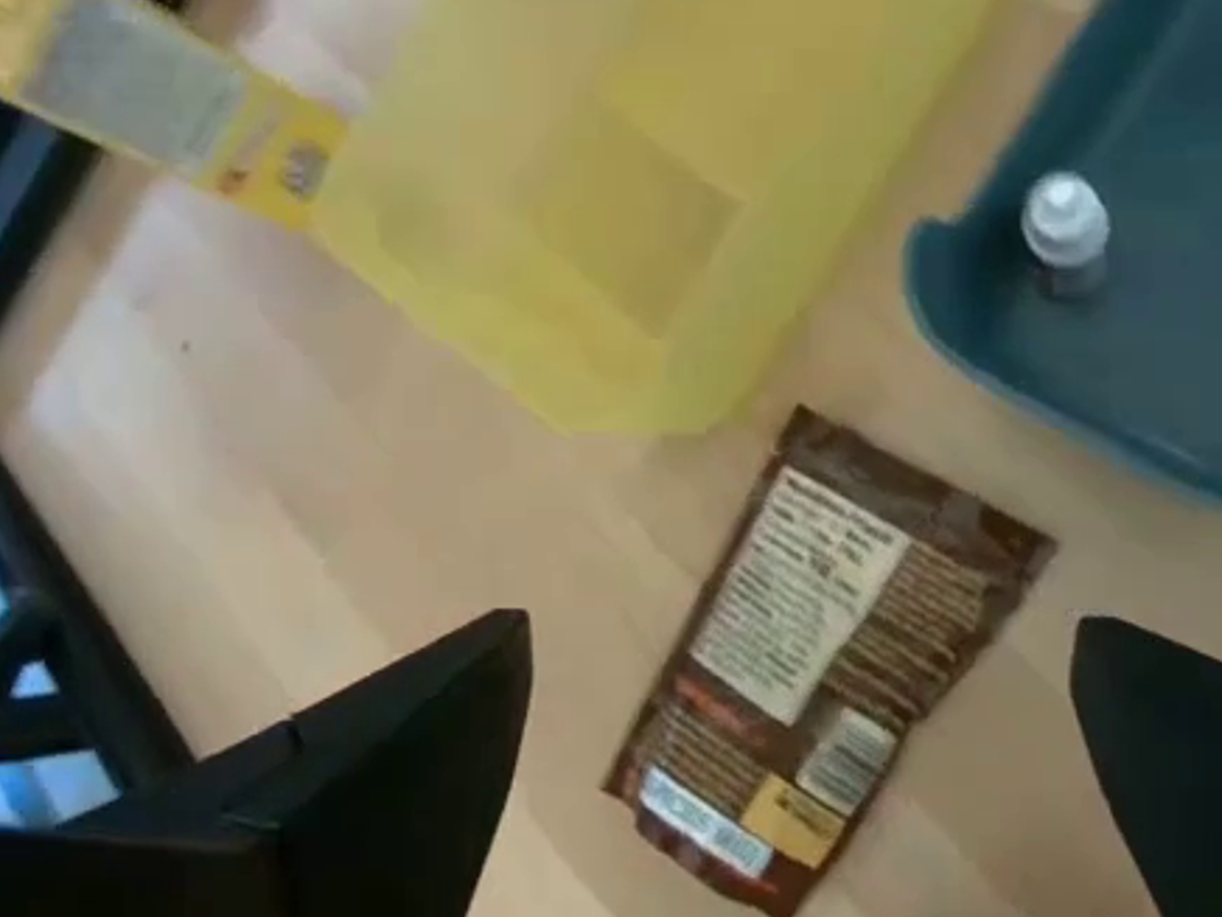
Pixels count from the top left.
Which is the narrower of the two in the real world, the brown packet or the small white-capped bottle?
small white-capped bottle

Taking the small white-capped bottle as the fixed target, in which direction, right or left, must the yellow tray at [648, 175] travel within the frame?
right

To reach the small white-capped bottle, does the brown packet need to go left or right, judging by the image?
right

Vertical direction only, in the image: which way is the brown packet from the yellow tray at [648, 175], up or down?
down

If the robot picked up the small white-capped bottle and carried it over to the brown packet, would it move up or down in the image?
down

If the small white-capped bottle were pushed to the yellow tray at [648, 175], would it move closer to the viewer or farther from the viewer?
farther

